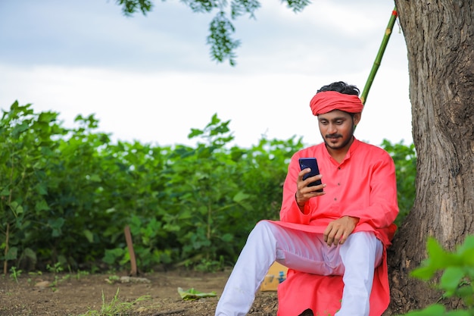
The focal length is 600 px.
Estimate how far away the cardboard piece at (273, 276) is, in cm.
433.2
